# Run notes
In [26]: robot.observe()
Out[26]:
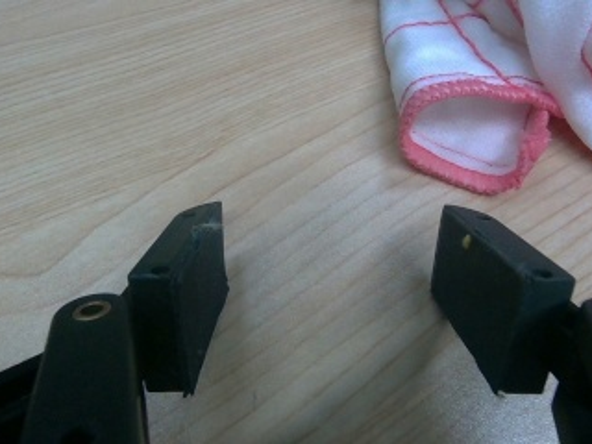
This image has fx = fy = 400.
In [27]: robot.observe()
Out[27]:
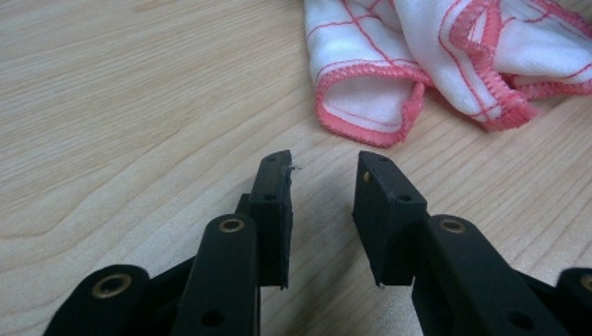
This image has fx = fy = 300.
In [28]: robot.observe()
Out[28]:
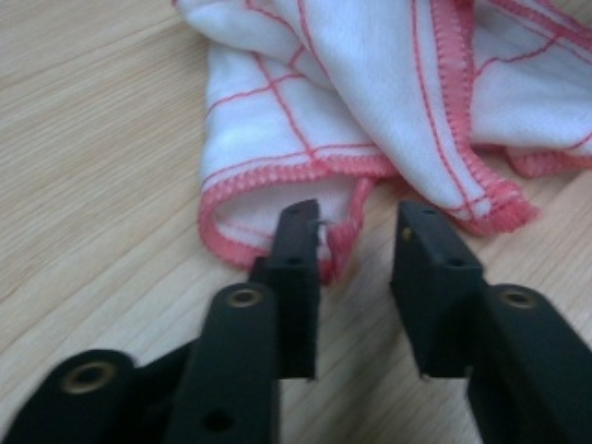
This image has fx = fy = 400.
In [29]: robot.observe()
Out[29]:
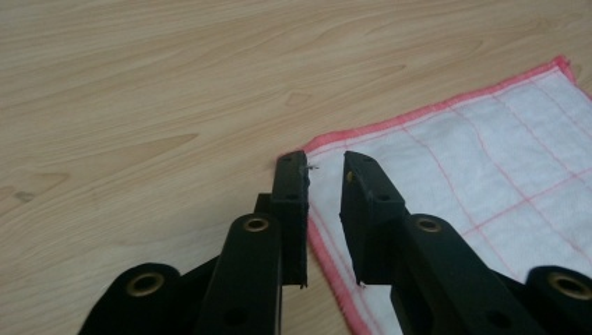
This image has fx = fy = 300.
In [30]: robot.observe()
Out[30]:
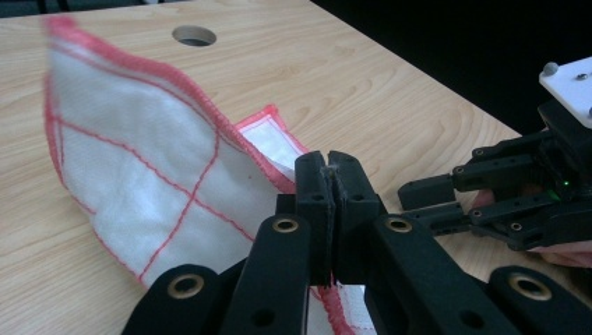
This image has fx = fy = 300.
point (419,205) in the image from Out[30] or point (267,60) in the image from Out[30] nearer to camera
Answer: point (419,205) in the image from Out[30]
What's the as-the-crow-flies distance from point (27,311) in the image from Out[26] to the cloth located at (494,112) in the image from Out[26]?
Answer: 5.7 in
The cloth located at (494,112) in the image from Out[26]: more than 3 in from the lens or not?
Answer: yes
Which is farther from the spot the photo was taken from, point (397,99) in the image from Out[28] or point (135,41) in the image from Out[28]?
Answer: point (135,41) in the image from Out[28]
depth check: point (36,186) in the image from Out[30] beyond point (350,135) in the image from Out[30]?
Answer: no
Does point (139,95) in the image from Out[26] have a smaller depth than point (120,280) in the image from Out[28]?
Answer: no
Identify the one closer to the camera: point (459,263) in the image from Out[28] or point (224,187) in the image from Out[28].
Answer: point (459,263) in the image from Out[28]
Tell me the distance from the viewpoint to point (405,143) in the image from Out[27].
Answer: 4.9 in
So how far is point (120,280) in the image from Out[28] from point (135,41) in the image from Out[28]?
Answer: 4.3 in
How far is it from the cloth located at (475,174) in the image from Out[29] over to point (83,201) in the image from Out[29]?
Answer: 9.1 in
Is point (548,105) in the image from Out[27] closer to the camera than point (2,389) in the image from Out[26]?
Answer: no
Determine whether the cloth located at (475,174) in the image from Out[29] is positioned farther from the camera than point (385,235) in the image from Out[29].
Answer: yes
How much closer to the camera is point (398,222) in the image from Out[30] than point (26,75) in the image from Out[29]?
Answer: 4.9 in
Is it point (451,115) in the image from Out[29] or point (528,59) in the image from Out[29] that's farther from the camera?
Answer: point (528,59) in the image from Out[29]
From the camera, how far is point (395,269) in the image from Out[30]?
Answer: 2.4 in
